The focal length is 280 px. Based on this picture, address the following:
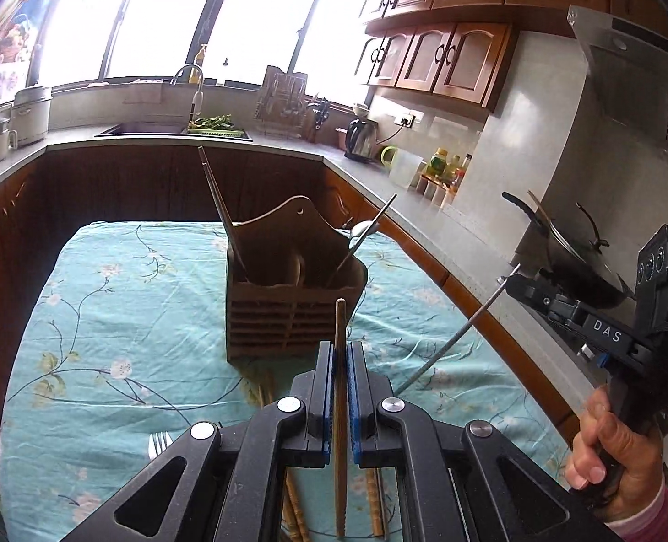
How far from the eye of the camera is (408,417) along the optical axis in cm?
6.9

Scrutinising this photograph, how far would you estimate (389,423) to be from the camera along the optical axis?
0.232 feet

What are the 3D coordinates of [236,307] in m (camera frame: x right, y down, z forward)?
(-0.083, 0.031, 0.239)

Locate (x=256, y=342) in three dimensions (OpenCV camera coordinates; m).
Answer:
(-0.077, 0.071, 0.276)

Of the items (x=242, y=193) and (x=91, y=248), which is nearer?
(x=91, y=248)

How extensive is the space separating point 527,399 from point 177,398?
438mm

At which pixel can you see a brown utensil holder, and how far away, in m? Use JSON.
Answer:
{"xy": [291, 295], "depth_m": 0.250}

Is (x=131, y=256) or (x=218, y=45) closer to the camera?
(x=131, y=256)

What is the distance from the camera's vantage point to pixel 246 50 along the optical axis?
4.118ft

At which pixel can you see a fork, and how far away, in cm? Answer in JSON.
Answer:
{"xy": [159, 443], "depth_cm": 17.7}

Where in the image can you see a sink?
(154, 128)

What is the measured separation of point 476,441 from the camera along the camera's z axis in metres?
0.056

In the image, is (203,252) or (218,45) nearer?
(203,252)

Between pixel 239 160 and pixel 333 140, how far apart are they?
2.135 ft

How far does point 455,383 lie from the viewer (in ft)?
1.074

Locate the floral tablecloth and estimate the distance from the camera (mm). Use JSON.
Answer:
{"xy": [108, 322], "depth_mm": 253}

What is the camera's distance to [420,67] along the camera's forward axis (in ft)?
3.484

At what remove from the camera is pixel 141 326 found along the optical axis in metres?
0.271

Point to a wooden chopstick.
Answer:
[340,423]

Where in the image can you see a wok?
[575,258]

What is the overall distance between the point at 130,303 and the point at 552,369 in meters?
0.656

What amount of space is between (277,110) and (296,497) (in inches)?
63.67

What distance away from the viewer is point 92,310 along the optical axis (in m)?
0.253
